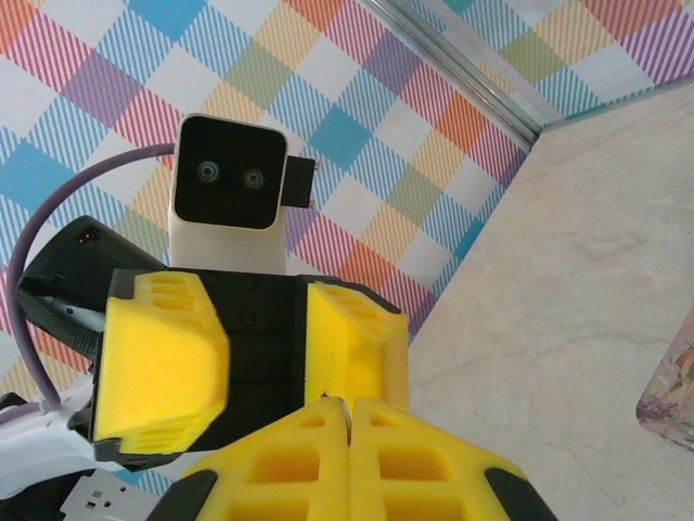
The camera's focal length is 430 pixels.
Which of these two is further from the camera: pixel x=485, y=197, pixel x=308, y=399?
pixel x=485, y=197
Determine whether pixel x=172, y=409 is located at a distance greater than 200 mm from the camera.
no
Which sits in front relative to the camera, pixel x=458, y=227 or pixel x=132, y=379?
pixel x=132, y=379
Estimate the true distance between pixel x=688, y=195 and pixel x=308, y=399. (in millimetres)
480 mm
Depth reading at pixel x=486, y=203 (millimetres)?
861 mm
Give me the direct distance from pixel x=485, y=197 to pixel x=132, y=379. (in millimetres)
848 mm
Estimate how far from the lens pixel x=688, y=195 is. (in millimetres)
436 mm
